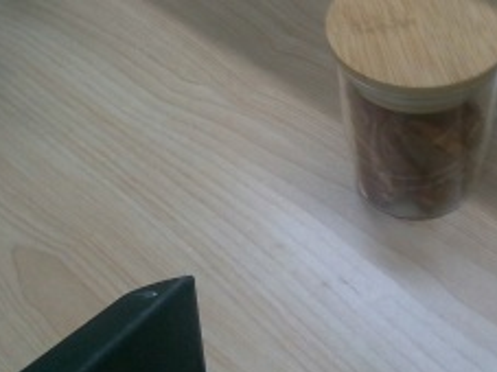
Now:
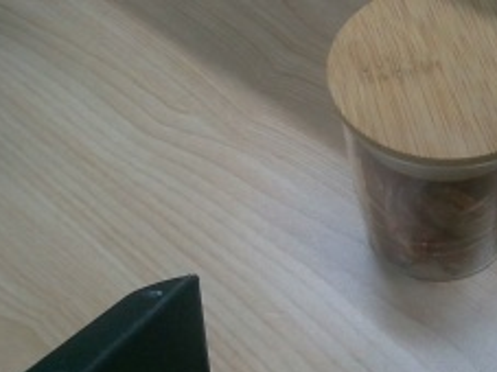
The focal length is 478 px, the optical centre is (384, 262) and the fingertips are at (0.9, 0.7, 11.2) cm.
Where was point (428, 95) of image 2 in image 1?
[405, 43]
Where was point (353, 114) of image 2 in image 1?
[346, 55]
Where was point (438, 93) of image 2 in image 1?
[412, 41]
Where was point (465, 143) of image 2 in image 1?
[432, 76]
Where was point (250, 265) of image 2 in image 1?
[253, 208]
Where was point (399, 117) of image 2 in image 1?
[381, 57]
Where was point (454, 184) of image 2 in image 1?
[425, 118]
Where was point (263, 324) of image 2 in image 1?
[264, 255]
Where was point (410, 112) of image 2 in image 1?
[390, 54]
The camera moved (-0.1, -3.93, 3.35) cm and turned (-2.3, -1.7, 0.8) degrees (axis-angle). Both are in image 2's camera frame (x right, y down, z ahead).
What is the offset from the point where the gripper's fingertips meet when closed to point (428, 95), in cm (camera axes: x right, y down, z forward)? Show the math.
In image 1: (405, 43)
Lens distortion: small
Corrected for the turn = (405, 43) rotated by (2.3, 1.7, -0.8) degrees = (417, 19)
Shift in y = 19 − 95 = -76 px
Pixels from centre = 19 − 262 = -243 px
Depth = (focal length × move down − pixels from centre × move ahead) / shift = (478 × (-3.93) − (-243) × 3.35) / (-76) = (-1878.54 − (-814.05)) / (-76) = -1064.49 / (-76) = 14.0 cm
Right of the camera = (x − centre x) × depth / focal length = (428 − 384) × 14.0 / 478 = 1.3 cm
Down from the camera = (y − centre y) × depth / focal length = (95 − 262) × 14.0 / 478 = -4.9 cm
Offset = (right, down, depth) − fingertips = (1.3, -4.9, 14.0) − (0.9, 0.7, 11.2) = (0.4, -5.6, 2.8) cm
Would the fingertips close on that exact spot? no
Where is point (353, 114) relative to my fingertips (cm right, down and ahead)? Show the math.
In image 1: (346, 55)
Lens distortion: small
Corrected for the turn = (346, 55) rotated by (2.3, 1.7, -0.8) degrees = (357, 33)
Shift in y = 33 − 114 = -81 px
Pixels from centre = 33 − 262 = -229 px
Depth = (focal length × move down − pixels from centre × move ahead) / shift = (478 × (-3.93) − (-229) × 3.35) / (-81) = (-1878.54 − (-767.15)) / (-81) = -1111.39 / (-81) = 13.7 cm
Right of the camera = (x − centre x) × depth / focal length = (353 − 384) × 13.7 / 478 = -0.9 cm
Down from the camera = (y − centre y) × depth / focal length = (114 − 262) × 13.7 / 478 = -4.2 cm
Offset = (right, down, depth) − fingertips = (-0.9, -4.2, 13.7) − (0.9, 0.7, 11.2) = (-1.8, -4.9, 2.5) cm
Would the fingertips close on that exact spot? no
